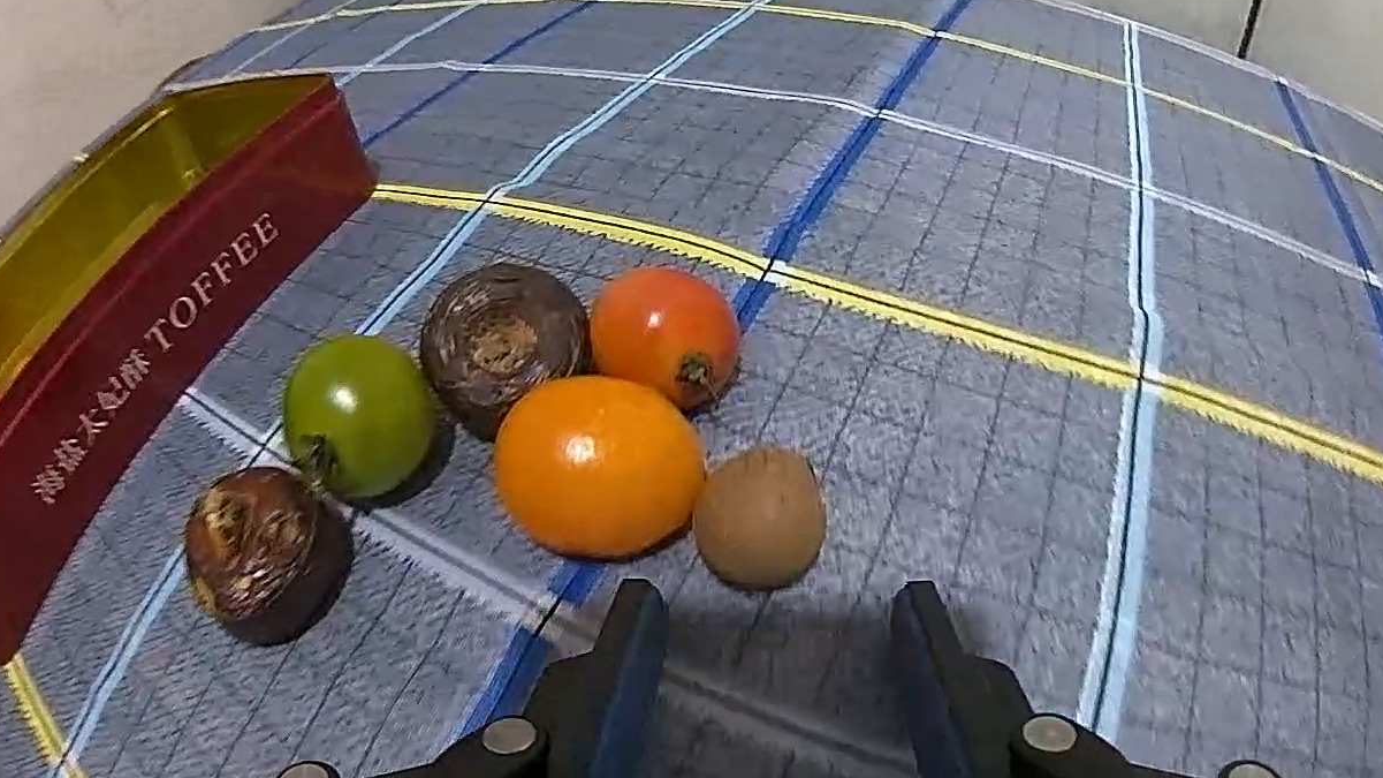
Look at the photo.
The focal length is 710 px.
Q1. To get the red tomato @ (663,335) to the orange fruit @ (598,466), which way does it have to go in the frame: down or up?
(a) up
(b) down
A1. (b)

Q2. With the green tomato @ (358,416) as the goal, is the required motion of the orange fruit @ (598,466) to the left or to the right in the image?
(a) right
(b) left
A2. (b)

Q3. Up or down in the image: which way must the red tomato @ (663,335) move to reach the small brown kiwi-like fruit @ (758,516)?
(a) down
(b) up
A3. (a)

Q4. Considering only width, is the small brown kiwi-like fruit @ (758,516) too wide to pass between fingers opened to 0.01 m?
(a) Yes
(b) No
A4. (a)

